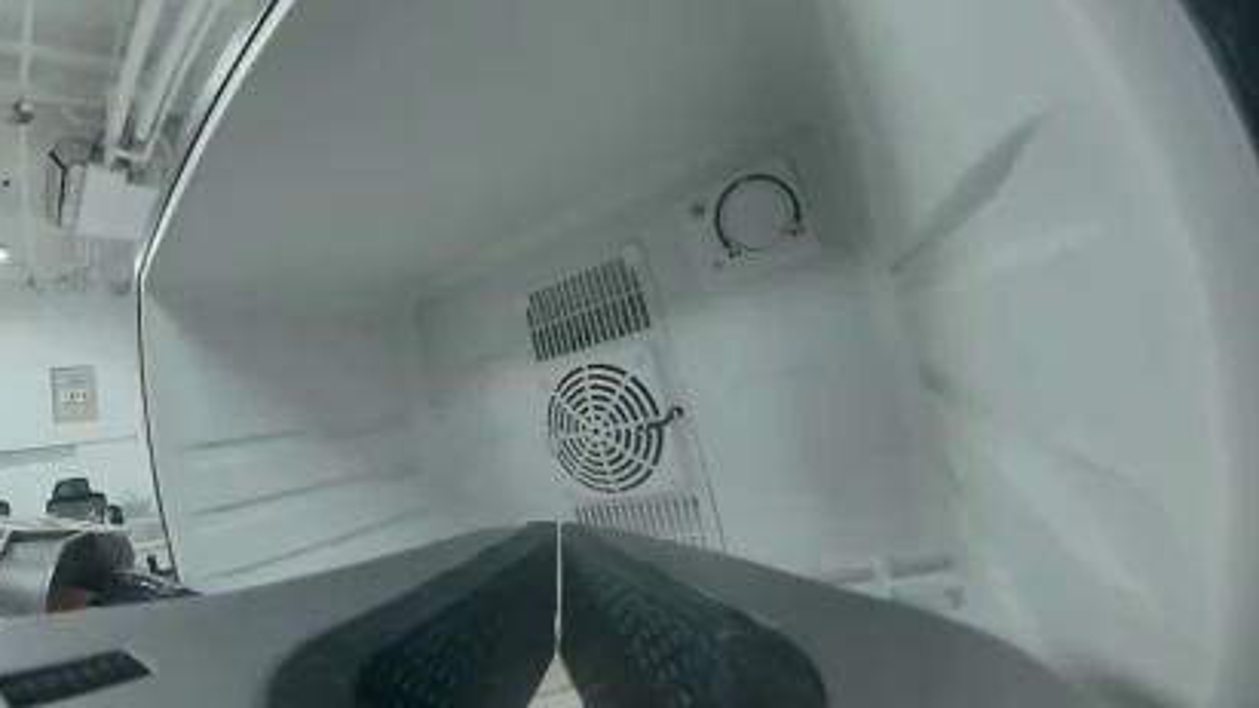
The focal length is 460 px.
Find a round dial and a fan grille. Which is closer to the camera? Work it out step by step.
Round dial: at (758, 216), depth ≈ 23.1 cm
Fan grille: at (601, 424), depth ≈ 26.9 cm
Compare the depths: 23.1 < 26.9
Answer: round dial
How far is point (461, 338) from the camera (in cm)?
35.2
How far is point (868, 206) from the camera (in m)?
0.178
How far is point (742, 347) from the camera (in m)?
0.235
